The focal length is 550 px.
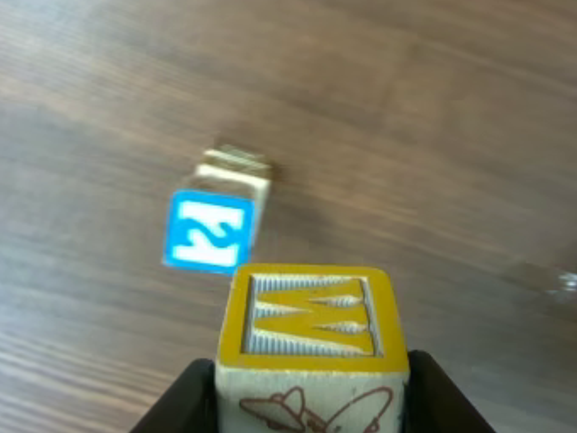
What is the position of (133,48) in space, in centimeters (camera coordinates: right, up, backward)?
(-7.7, 8.3, -27.2)

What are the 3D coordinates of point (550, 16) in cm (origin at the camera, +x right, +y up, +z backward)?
(13.6, 10.4, -27.5)

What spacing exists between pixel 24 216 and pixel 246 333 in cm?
23.9

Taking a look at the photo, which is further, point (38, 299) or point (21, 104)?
point (38, 299)

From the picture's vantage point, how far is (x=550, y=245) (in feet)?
1.013

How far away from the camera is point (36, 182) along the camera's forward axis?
288mm

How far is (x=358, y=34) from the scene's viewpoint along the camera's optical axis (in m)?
0.274

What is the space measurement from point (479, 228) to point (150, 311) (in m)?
0.188

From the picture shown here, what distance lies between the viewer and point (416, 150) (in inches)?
11.46

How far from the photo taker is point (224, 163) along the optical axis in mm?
253

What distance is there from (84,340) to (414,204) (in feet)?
0.647

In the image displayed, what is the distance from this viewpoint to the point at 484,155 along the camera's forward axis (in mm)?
293

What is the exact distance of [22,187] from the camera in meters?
0.288

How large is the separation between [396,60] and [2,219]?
0.724ft

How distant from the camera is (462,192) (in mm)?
298

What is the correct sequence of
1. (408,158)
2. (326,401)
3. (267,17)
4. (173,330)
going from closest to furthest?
1. (326,401)
2. (267,17)
3. (408,158)
4. (173,330)

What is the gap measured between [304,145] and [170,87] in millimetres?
74

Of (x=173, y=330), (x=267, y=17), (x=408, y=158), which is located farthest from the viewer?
(x=173, y=330)

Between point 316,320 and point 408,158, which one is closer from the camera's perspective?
point 316,320

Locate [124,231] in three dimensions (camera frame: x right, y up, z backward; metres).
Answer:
(-0.087, -0.008, -0.297)

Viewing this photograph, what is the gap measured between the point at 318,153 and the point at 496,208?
104mm

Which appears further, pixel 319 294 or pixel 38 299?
pixel 38 299

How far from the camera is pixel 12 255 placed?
29.8cm
